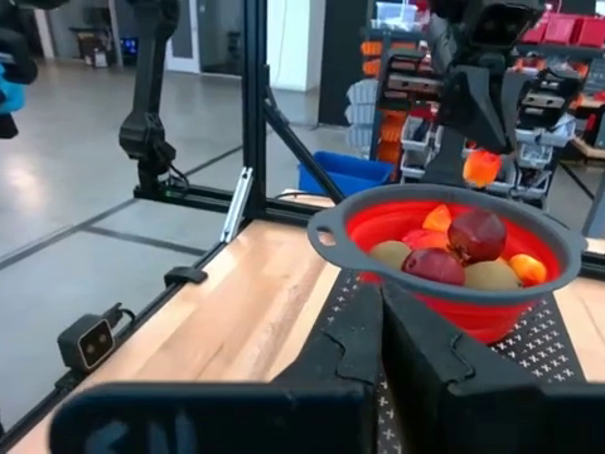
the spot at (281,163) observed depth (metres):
3.68
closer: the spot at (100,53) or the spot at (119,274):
spot at (119,274)
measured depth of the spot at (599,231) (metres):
2.35
